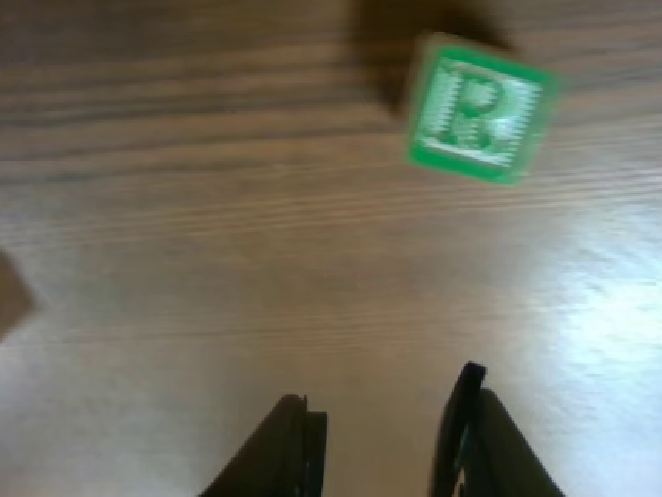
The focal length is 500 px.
Tell me how far into the scene point column 536, row 101 sits, measured from the camera. Give it in cm. 12.2
what is distance of point column 472, row 241 to the camera
Give it in cm. 17.6
Checking: how far is point column 428, row 172 from my camera right now? Give it in cm. 16.5
In this picture, how far from the camera is point column 653, row 385? Give it in cm. 19.9
Depth order question: does point column 190, row 312 come after point column 320, row 110 going away from the camera? Yes.
